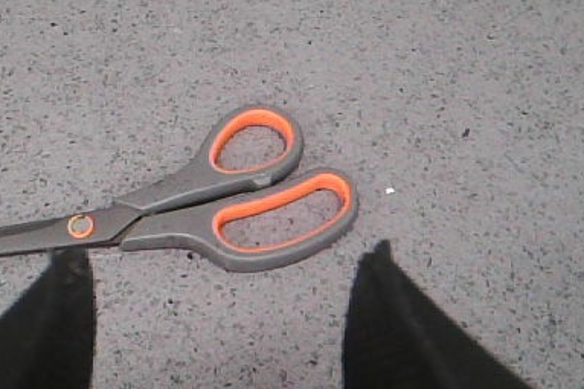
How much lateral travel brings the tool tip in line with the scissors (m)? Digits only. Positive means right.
-0.014
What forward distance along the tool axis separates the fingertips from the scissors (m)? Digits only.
0.185
